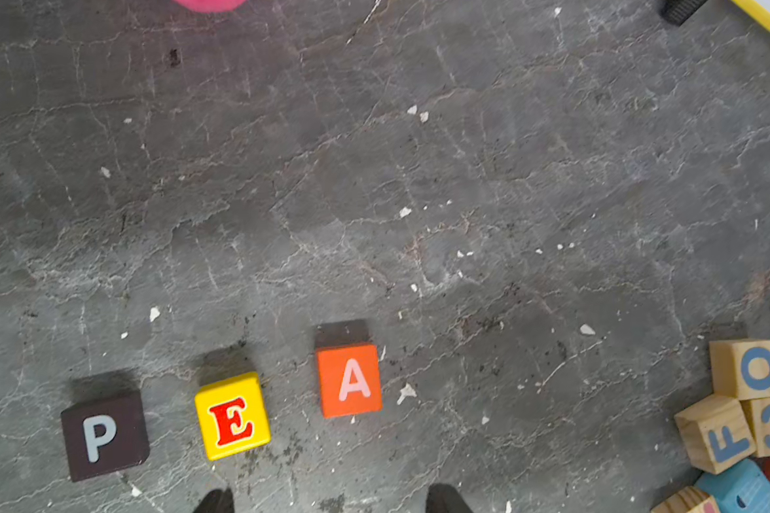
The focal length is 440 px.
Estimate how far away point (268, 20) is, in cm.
23.4
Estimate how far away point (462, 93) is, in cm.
24.9
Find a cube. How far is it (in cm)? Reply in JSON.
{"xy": [744, 360], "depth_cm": 24.8}
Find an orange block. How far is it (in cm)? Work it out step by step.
Pixel: (346, 365)
Opposite edges: (320, 384), (380, 378)
Size in pixels = sqrt((380 - 320)**2 + (384 - 378)**2) = 60 px
Physical size ~ 2.9 cm
Distance = focal length * physical size / size in pixels = 440 * 2.9 / 60 = 21.3 cm
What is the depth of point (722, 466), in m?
0.24
